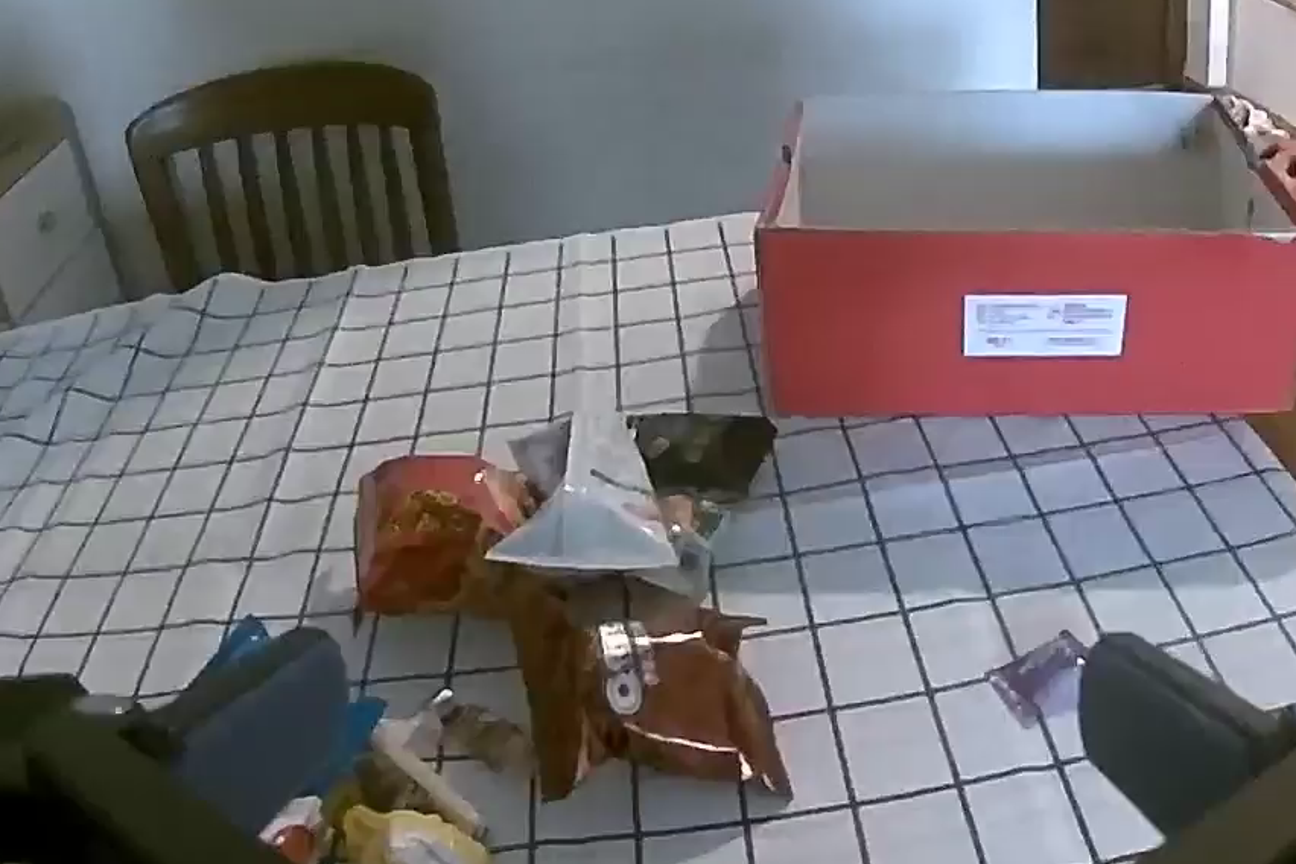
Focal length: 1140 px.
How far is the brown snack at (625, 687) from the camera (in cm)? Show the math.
Actual size ≈ 8.2 cm
Endpoints: (526, 689), (756, 686)
Apparent size = √((756 − 526)² + (689 − 686)²) = 230 px
Distance from the camera = focal length × actual size ÷ apparent size = 1140 × 8.2 ÷ 230 = 40.6 cm
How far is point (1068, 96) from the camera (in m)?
0.637
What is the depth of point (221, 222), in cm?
137.4
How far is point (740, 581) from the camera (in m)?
0.489
